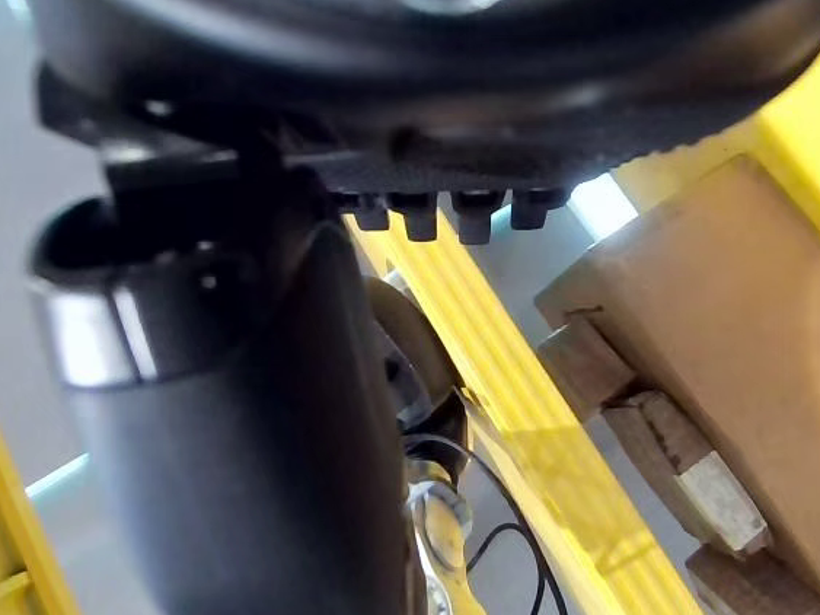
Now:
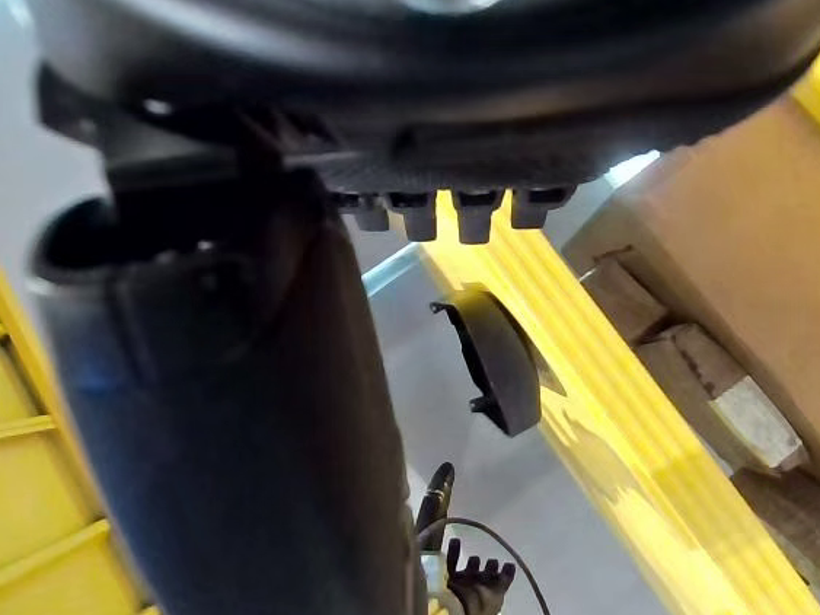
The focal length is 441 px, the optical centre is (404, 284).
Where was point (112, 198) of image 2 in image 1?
on the gripper
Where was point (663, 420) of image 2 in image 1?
[624, 517]
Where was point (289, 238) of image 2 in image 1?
on the gripper
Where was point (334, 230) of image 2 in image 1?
on the gripper
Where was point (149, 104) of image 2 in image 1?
on the gripper
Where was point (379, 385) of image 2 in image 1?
on the gripper
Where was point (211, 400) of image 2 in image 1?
on the gripper
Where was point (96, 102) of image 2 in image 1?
on the gripper
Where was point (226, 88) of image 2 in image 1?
on the gripper
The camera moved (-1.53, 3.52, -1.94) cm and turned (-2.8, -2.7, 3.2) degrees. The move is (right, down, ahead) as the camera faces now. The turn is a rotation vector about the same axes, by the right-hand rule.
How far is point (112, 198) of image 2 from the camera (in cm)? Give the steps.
Same point in image 1: it moves with the camera, so can't triangulate
Depth ≈ 5.3 cm
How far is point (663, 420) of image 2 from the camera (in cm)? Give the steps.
Same point in image 1: (624, 517)
Lens distortion: small
Without the rotation = (624, 517) rotated by (2.8, 2.7, -3.2) degrees = (657, 483)
Shift in y = 483 - 420 = 63 px
Pixels from centre = 483 - 284 = 199 px
Depth = (focal length * move down - pixels from centre * move ahead) / shift = (441 * 3.52 - 199 * (-1.94)) / 63 = (1552.32 - (-386.06)) / 63 = 1938.38 / 63 = 30.8 cm
